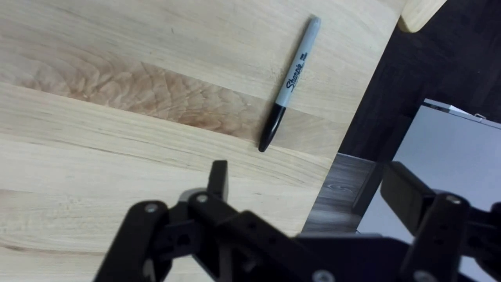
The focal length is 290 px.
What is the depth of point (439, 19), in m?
1.383
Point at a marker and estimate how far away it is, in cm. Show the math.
Position in the image: (279, 108)
Endpoints: (260, 151), (317, 17)
Size in pixels = √((317 − 260)² + (151 − 17)²) = 146 px
Physical size ≈ 13.6 cm
Depth = focal length × physical size ÷ size in pixels = 290 × 13.6 ÷ 146 = 27.0 cm
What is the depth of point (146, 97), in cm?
24.0
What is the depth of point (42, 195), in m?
0.239
